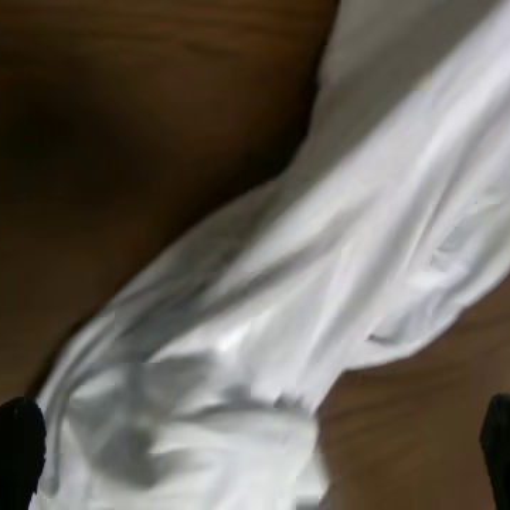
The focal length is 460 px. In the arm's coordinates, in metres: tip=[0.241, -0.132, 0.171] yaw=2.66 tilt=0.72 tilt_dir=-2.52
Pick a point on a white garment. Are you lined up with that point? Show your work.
White garment: at (201, 346)
Going straight down, the gripper lands at: (137, 366)
Error right in the image ~ 0.033 m
Error up in the image ~ 0.010 m
Image right, in the arm's axes = (cos(yaw), sin(yaw)) = (cos(2.66), sin(2.66)) = (-0.886, 0.463)
Image up, in the arm's axes = (-sin(yaw), cos(yaw)) = (-0.463, -0.886)
Move = error right * image right + error up * image up = 0.033 * (-0.886, 0.463) + 0.010 * (-0.463, -0.886) = (-0.034, 0.006) m
New position = tip + move = (0.241, -0.132) + (-0.034, 0.006) = (0.207, -0.126) m
Distance to move = sqrt((-0.034)**2 + 0.006**2) = 0.035 m
Lined up (within 0.02 m)? 0.035 >= 0.02, so no
